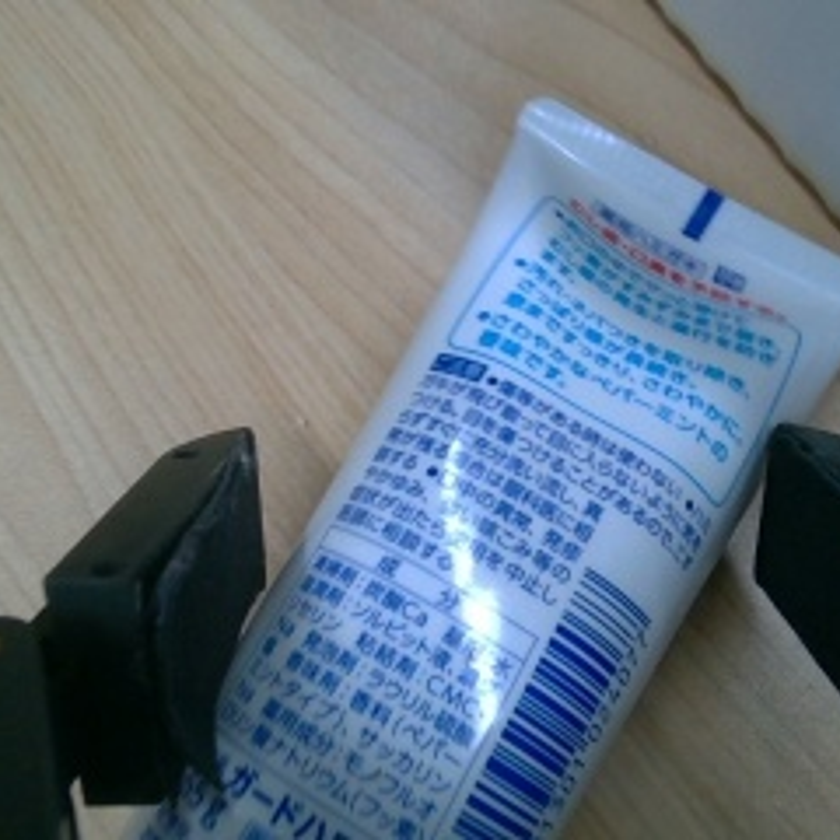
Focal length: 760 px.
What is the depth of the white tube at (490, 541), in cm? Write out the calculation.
Actual size ≈ 4.4 cm
Endpoints: (347, 466), (666, 635)
Size in the image = √((666 - 347)² + (635 - 466)²) = 361 px
Distance = focal length × actual size / size in the image = 760 × 4.4 / 361 = 9.3 cm
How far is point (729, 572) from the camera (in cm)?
11.1
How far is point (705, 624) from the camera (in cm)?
10.9
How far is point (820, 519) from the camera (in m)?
0.079
